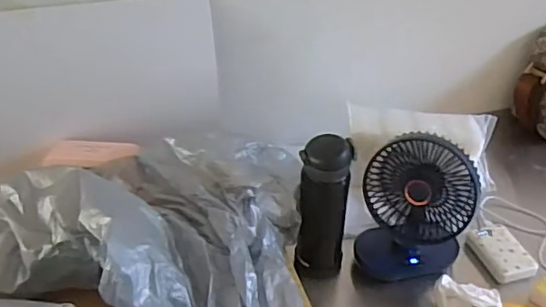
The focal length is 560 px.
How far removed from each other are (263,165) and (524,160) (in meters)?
0.616

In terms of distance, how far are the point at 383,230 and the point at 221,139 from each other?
0.267m

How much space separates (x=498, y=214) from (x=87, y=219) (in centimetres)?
63.2

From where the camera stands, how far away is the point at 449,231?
75.6cm

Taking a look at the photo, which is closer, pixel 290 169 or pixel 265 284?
pixel 265 284

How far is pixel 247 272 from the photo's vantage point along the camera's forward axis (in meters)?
0.595

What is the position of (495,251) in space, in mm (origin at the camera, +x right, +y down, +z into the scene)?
(321, 141, 802)

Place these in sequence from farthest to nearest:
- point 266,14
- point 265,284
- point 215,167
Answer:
1. point 266,14
2. point 215,167
3. point 265,284

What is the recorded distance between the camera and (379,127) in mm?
867

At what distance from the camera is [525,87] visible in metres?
1.035

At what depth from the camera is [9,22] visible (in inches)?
37.03

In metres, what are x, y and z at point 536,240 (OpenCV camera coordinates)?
(0.400, 0.132, 0.844)

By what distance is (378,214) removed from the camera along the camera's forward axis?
77.5cm

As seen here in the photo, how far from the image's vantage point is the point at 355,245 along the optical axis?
31.36 inches

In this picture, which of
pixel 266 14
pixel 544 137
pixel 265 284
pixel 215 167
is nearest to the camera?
pixel 265 284

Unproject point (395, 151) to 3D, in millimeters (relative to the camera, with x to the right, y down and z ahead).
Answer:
(168, -3, 765)

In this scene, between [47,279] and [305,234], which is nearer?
[47,279]

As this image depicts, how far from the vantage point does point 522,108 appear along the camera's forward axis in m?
1.056

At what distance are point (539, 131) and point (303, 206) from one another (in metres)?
0.578

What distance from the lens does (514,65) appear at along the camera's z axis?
3.478 feet

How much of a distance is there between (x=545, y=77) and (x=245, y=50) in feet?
1.797

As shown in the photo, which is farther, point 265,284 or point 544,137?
point 544,137

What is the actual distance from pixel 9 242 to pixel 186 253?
0.194m
